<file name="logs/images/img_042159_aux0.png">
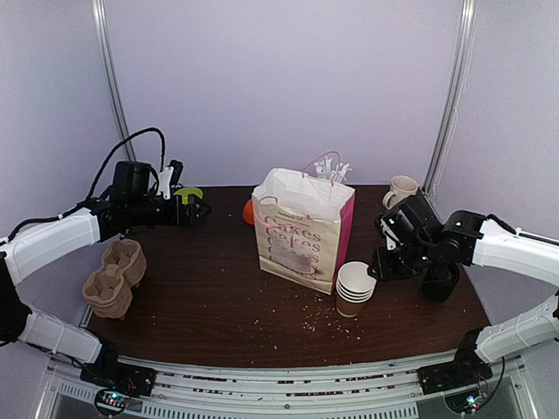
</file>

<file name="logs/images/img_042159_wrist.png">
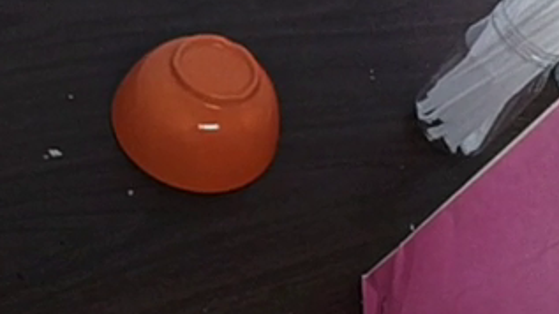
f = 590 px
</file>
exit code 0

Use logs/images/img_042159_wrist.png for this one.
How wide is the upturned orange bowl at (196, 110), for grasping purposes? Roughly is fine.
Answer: 11 cm
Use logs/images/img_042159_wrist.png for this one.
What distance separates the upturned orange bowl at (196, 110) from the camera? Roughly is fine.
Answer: 35 cm
